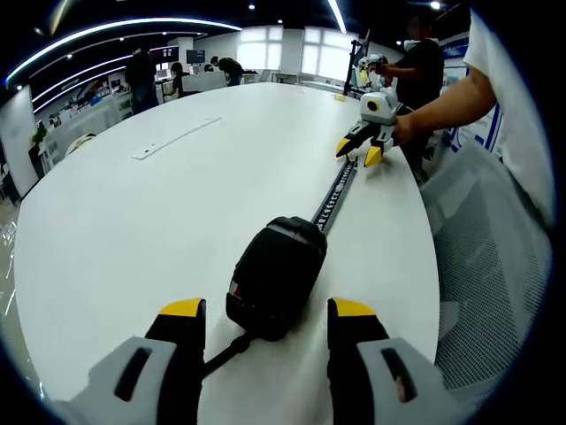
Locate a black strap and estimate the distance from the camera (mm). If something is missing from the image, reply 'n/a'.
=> 225,351, 114 millimeters
